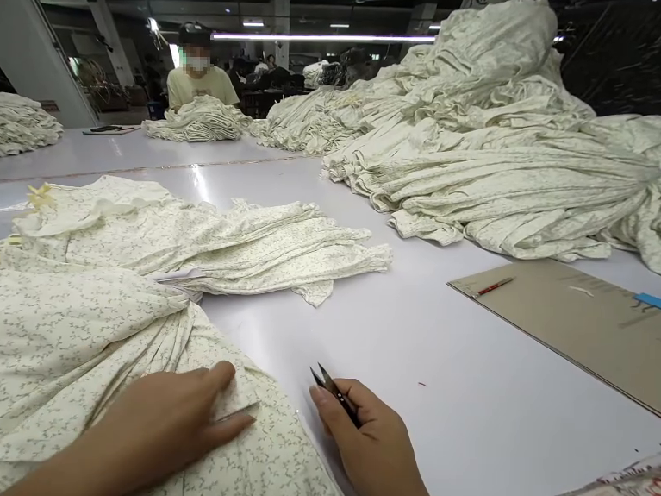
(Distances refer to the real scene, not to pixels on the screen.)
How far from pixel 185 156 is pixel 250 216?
1235 mm

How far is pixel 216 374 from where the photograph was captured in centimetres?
19.1

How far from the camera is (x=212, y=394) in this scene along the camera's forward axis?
0.172 m

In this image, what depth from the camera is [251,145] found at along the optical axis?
144.8 cm

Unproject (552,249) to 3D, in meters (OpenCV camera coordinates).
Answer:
(0.385, 0.011, 0.582)

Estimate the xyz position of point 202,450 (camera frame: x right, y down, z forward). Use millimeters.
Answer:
(-90, 194, 159)

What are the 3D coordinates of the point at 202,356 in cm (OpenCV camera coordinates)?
(-13.0, 14.7, 24.2)

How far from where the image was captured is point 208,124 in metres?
1.249

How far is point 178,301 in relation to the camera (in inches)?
9.99

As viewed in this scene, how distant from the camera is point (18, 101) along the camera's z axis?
1.011 m

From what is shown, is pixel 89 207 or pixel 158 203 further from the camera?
pixel 158 203

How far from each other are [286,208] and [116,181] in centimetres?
28.1

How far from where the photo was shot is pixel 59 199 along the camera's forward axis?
0.874 ft

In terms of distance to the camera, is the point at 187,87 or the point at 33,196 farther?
the point at 187,87

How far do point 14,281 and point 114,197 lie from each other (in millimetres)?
186

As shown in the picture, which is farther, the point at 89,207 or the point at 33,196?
the point at 89,207

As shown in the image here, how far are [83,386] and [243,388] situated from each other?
0.134 m

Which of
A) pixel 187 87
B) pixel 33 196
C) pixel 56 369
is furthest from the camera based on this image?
pixel 187 87

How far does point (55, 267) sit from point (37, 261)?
2.1 centimetres

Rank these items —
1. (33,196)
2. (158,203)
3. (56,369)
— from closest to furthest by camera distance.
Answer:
(56,369) < (33,196) < (158,203)

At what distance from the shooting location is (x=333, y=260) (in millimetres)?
430

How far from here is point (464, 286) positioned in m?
0.474

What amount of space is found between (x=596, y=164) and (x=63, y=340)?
837 millimetres
